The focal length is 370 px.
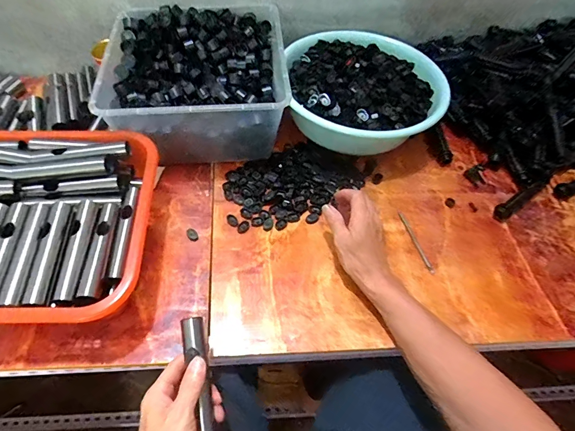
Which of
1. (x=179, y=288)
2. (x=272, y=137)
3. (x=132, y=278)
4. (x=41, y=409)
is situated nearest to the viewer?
(x=132, y=278)

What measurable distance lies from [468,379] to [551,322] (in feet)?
0.628

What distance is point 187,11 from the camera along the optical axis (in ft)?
2.168

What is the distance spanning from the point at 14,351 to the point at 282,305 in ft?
1.163

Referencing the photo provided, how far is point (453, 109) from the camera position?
709mm

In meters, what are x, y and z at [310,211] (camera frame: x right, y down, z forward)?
(0.037, -0.006, 0.611)

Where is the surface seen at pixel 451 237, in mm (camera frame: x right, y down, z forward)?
(253, 35, 597)

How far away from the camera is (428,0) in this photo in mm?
740

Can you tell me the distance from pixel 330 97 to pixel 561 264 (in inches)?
17.21

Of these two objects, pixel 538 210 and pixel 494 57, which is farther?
pixel 494 57

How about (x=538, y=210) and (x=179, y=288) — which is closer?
(x=179, y=288)

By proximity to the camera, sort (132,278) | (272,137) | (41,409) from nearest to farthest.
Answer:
1. (132,278)
2. (272,137)
3. (41,409)

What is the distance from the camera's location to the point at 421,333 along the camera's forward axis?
46.6 cm

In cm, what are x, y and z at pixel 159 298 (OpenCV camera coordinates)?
(-18.3, 11.8, 51.4)

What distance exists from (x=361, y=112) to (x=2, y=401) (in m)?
1.070

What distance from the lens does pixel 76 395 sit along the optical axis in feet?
2.890

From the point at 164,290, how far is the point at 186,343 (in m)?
0.137

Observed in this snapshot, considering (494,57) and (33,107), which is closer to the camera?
(33,107)

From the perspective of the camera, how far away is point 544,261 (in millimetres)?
593

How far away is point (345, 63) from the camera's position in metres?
0.659

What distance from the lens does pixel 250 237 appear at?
58.0 centimetres

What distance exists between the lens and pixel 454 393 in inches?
16.98

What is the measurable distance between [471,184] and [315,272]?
0.327m
